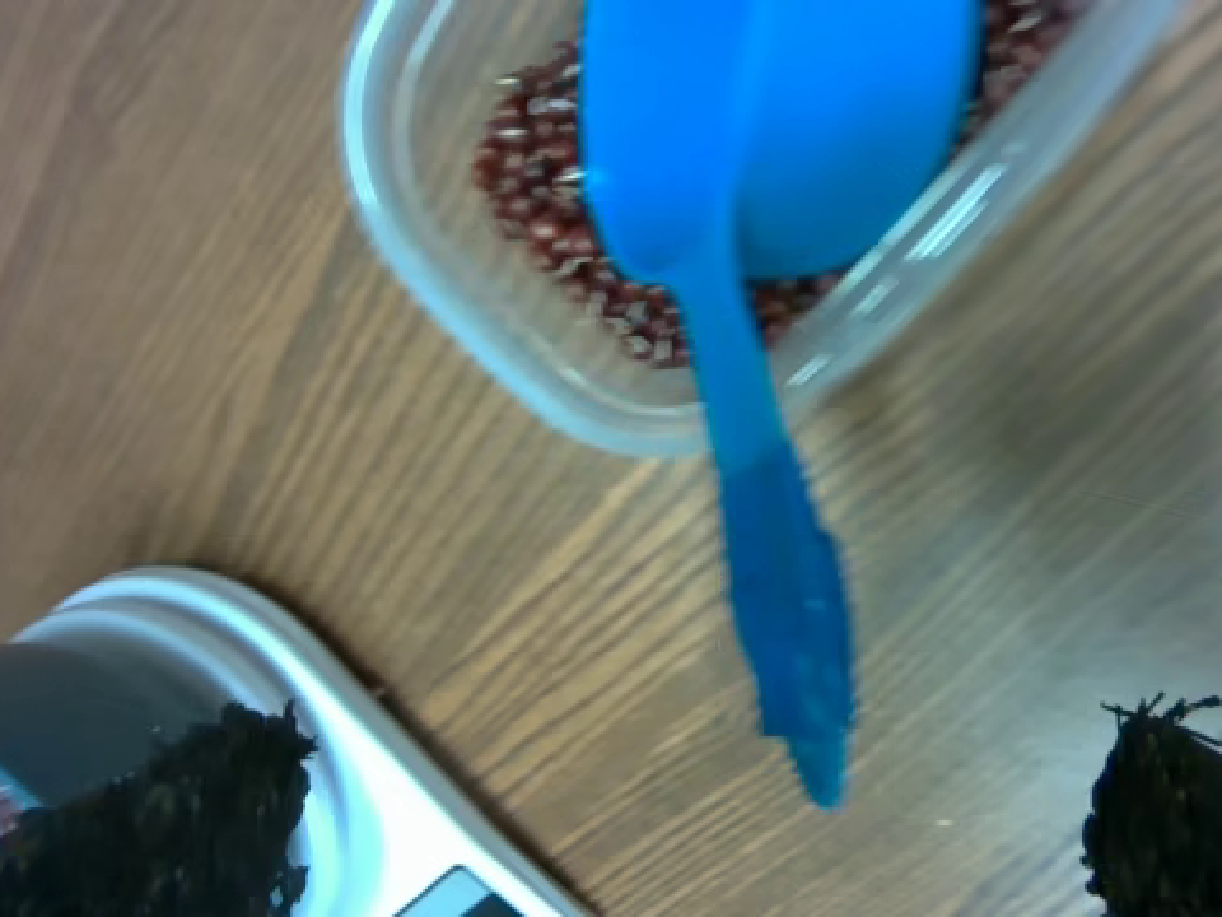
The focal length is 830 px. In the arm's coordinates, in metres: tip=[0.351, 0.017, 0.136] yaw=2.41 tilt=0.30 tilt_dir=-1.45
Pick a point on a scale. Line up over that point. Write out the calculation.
Scale: at (406, 854)
Going straight down, the gripper lands at: (749, 656)
Gap right in the picture ≈ -0.134 m
Gap up in the picture ≈ -0.138 m
Picture right, in the arm's axes = (cos(yaw), sin(yaw)) = (cos(2.41), sin(2.41)) = (-0.744, 0.668)
Picture up, in the arm's axes = (-sin(yaw), cos(yaw)) = (-0.668, -0.744)
Move = gap right × picture right + gap up × picture up = -0.134 × (-0.744, 0.668) + (-0.138) × (-0.668, -0.744) = (0.192, 0.013) m
Goal = tip + move = (0.351, 0.017) + (0.192, 0.013) = (0.543, 0.030) m
Length of the move = √(0.192² + 0.013²) = 0.192 m
Already lined up (within 0.02 m)? 0.192 ≥ 0.02, so no
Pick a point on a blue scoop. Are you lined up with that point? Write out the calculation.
Blue scoop: at (770, 105)
Going straight down, the gripper lands at: (749, 656)
Gap right in the picture ≈ -0.004 m
Gap up in the picture ≈ 0.079 m
Picture right, in the arm's axes = (cos(yaw), sin(yaw)) = (cos(2.41), sin(2.41)) = (-0.744, 0.668)
Picture up, in the arm's axes = (-sin(yaw), cos(yaw)) = (-0.668, -0.744)
Move = gap right × picture right + gap up × picture up = -0.004 × (-0.744, 0.668) + 0.079 × (-0.668, -0.744) = (-0.050, -0.061) m
Goal = tip + move = (0.351, 0.017) + (-0.050, -0.061) = (0.301, -0.044) m
Length of the move = √((-0.050)² + (-0.061)²) = 0.079 m
Lined up (within 0.02 m)? 0.079 ≥ 0.02, so no
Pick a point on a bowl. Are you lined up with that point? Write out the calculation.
Bowl: at (436, 47)
Going straight down, the gripper lands at: (749, 656)
Gap right in the picture ≈ -0.078 m
Gap up in the picture ≈ 0.099 m
Picture right, in the arm's axes = (cos(yaw), sin(yaw)) = (cos(2.41), sin(2.41)) = (-0.744, 0.668)
Picture up, in the arm's axes = (-sin(yaw), cos(yaw)) = (-0.668, -0.744)
Move = gap right × picture right + gap up × picture up = -0.078 × (-0.744, 0.668) + 0.099 × (-0.668, -0.744) = (-0.008, -0.126) m
Goal = tip + move = (0.351, 0.017) + (-0.008, -0.126) = (0.343, -0.109) m
Length of the move = √((-0.008)² + (-0.126)²) = 0.126 m
Lined up (within 0.02 m)? 0.126 ≥ 0.02, so no
